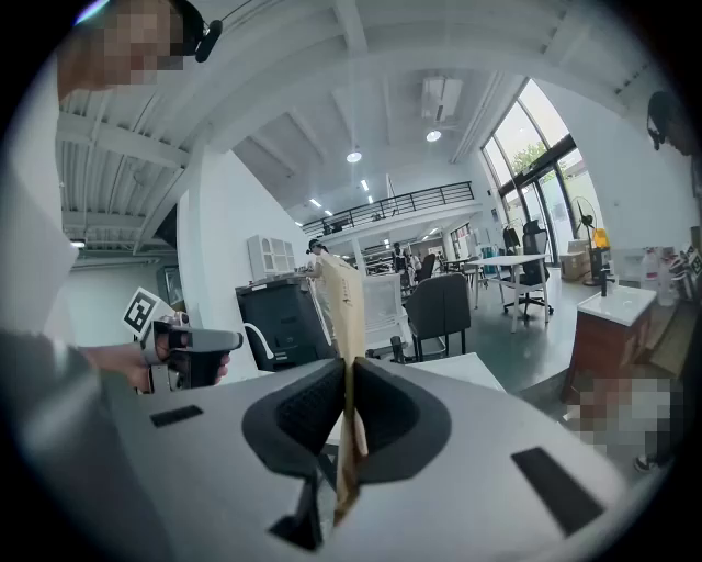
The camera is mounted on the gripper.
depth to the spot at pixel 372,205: 5.90m
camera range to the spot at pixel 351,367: 0.10m
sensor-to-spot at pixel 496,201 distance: 3.72m
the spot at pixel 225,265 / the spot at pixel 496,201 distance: 6.33m
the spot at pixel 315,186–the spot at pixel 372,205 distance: 2.25m
